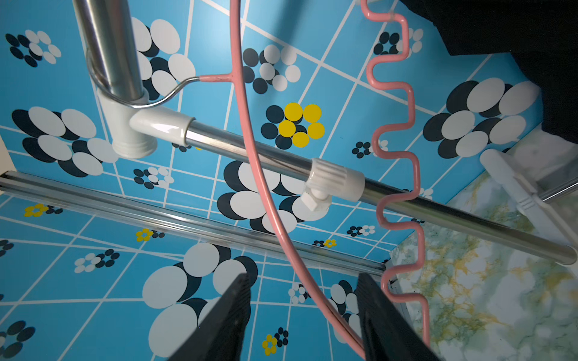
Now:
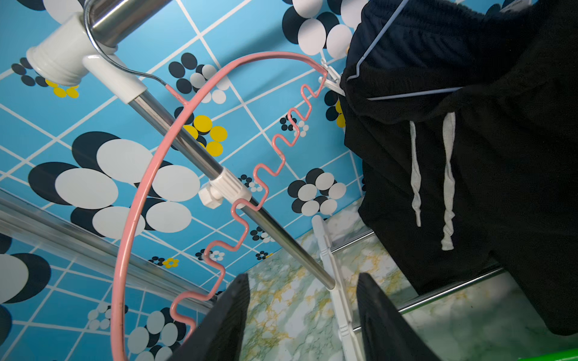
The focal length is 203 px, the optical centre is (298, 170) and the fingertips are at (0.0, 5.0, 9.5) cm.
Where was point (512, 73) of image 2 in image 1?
out of view
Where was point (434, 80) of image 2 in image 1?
out of view
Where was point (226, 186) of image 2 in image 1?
[325, 182]
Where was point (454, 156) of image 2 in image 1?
out of view
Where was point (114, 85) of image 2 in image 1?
[161, 133]
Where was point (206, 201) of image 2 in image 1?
[312, 206]
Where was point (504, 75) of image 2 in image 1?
out of view
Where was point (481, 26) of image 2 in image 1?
out of view
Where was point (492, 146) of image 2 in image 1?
out of view
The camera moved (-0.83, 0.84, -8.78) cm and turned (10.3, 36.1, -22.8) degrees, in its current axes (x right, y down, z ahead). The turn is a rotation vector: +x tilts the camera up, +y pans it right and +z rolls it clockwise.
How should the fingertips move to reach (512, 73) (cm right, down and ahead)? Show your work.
In image 1: out of view, so can't triangulate
Estimated depth ≈ 15.3 cm
Right of the camera ≈ 16.3 cm
Down from the camera ≈ -6.8 cm
Offset = (right, down, depth) - fingertips = (16.3, -6.8, 15.3) - (0.0, 5.0, 9.5) = (16.3, -11.8, 5.8) cm
If I closed now, would that point be between the fingertips? no
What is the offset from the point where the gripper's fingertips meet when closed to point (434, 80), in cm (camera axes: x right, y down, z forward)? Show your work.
In image 1: out of view, so can't triangulate
Estimated depth ≈ 21.1 cm
Right of the camera ≈ 14.2 cm
Down from the camera ≈ -8.7 cm
Offset = (right, down, depth) - fingertips = (14.2, -8.7, 21.1) - (0.0, 5.0, 9.5) = (14.2, -13.7, 11.6) cm
If I closed now, would that point be between the fingertips? no
